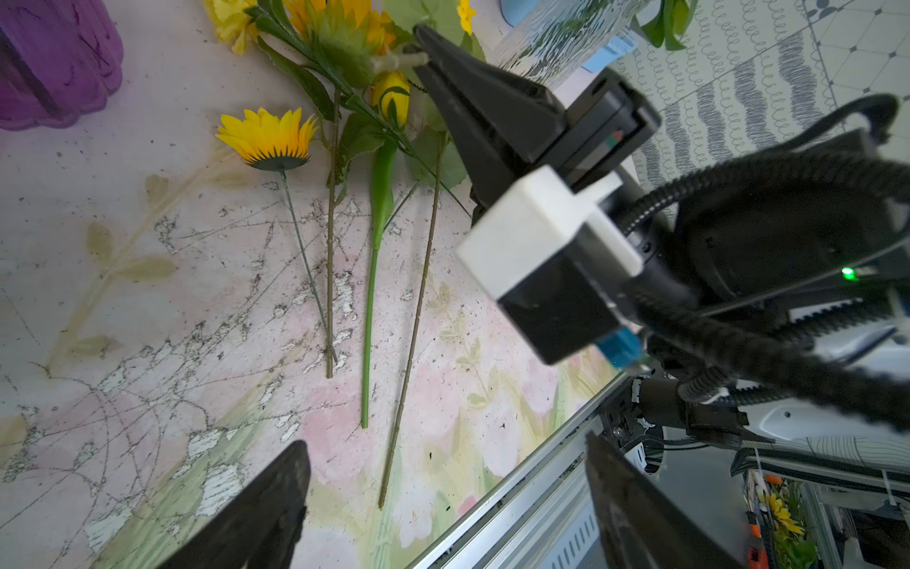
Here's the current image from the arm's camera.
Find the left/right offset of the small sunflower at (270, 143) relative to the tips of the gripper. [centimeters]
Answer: Probably 12.6 cm to the left.
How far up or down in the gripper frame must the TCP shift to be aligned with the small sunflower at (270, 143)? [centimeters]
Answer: It's 6.5 cm up.
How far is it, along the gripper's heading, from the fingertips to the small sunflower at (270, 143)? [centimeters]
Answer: 17.9 cm.
